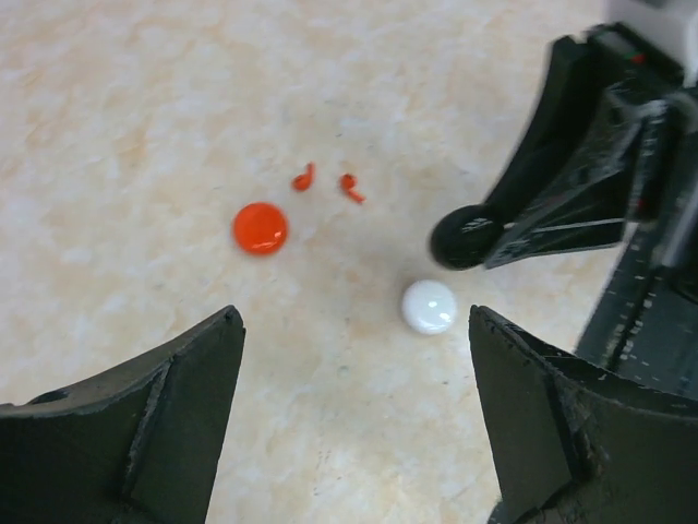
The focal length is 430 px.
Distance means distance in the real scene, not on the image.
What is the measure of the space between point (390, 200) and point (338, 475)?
25.0 centimetres

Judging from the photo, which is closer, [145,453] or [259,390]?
[145,453]

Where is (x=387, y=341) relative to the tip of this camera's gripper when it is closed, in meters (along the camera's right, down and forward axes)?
(0.028, 0.050, 0.228)

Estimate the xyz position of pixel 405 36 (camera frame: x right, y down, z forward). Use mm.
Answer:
(58, -259, 486)

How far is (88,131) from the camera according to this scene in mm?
407

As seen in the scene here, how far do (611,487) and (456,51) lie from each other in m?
0.510

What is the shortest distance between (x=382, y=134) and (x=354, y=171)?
5.3 cm

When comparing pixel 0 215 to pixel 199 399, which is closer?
pixel 199 399

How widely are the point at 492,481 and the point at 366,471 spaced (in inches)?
4.16

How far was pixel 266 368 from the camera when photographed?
0.359 metres

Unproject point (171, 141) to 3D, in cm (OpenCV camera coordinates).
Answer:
(-17.8, -11.8, 41.3)

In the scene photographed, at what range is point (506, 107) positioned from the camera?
471 millimetres

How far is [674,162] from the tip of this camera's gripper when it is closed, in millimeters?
168

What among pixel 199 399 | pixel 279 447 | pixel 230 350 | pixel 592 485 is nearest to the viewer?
pixel 592 485

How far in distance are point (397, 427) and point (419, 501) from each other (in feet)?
0.193

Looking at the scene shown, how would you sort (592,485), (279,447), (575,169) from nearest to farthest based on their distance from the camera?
(592,485) < (575,169) < (279,447)

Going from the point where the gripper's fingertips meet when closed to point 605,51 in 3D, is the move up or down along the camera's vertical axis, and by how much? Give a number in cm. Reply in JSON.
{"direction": "up", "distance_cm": 11.5}

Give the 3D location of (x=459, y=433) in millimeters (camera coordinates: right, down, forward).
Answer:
(89, 145, 360)

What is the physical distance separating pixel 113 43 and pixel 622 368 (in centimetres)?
59.9

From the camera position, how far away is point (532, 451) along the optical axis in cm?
9.5

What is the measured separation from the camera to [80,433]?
2.39 inches

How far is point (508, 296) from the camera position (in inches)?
15.86

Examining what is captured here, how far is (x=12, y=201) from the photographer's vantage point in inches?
14.88

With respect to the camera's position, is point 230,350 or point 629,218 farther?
point 629,218

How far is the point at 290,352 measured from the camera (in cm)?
36.5

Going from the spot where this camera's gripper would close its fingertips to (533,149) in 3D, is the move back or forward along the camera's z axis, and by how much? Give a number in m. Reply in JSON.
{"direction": "forward", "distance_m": 0.088}

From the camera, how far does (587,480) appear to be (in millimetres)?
73
